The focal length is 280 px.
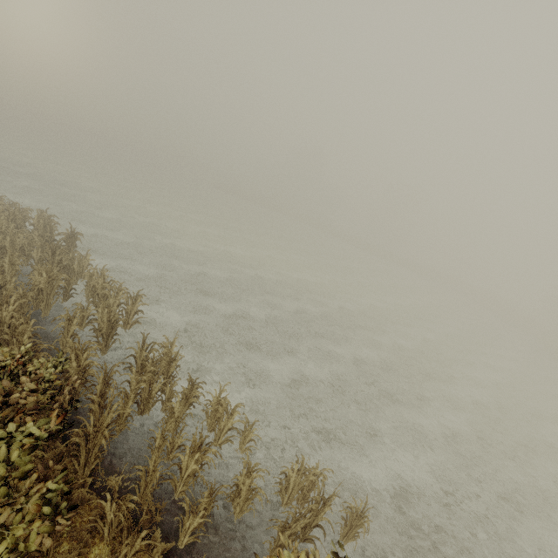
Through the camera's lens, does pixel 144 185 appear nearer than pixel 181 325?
No

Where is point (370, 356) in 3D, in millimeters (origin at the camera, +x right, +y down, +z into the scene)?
(5398, 4572, 16531)

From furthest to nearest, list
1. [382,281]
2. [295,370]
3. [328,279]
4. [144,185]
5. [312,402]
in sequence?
[144,185] → [382,281] → [328,279] → [295,370] → [312,402]

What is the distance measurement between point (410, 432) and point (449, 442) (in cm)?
194

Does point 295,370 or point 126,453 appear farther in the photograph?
point 295,370

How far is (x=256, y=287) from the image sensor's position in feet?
66.0

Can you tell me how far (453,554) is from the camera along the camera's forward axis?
7.67 metres

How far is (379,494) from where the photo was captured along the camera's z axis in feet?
27.9

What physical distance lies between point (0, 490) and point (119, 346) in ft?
25.0

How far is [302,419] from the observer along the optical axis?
33.4ft

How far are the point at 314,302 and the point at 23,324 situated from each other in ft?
55.4

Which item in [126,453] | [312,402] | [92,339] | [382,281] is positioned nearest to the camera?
[126,453]

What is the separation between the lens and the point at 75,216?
20344 mm

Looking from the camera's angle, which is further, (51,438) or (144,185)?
(144,185)

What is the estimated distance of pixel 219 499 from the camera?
22.4ft

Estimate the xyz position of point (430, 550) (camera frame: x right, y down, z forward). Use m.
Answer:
(4.08, 7.33, 7.53)
